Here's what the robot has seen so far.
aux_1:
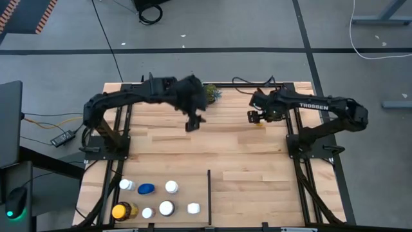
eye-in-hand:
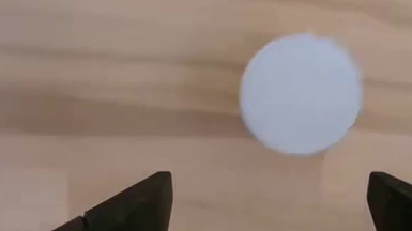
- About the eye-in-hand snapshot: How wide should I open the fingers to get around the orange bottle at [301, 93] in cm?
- 4.6 cm.
